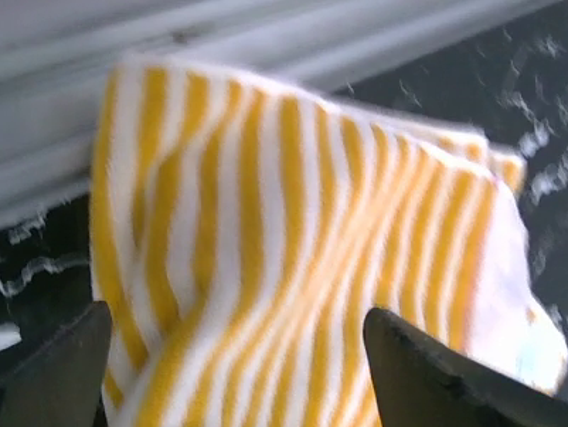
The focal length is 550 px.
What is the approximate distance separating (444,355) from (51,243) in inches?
5.58

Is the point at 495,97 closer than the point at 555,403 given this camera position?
No

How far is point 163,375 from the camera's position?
186mm

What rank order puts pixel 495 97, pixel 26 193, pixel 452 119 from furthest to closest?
pixel 495 97
pixel 452 119
pixel 26 193

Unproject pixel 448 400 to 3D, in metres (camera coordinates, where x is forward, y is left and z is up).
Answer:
(0.088, -0.026, -0.030)

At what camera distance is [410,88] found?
295 millimetres

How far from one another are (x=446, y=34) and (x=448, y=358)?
0.244 metres

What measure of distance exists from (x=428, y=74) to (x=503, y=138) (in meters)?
0.081

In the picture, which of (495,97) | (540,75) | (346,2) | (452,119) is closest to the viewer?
(346,2)

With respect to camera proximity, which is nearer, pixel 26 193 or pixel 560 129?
pixel 26 193

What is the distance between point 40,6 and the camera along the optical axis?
0.179 meters

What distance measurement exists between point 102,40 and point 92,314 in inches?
4.36

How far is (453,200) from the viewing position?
278 millimetres

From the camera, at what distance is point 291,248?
0.204 metres

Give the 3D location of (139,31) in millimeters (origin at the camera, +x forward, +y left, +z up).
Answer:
(201, 53, 66)

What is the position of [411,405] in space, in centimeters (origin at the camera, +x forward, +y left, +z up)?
(10.6, -2.4, -3.7)

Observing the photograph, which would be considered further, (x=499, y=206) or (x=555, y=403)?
(x=499, y=206)

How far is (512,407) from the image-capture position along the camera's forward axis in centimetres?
7.9

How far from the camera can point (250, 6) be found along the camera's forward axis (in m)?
0.229

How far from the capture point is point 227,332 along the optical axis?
0.194 meters

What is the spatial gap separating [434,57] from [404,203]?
9.2 centimetres

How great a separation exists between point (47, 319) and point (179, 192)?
2.62 inches

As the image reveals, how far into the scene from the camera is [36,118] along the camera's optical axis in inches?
7.23
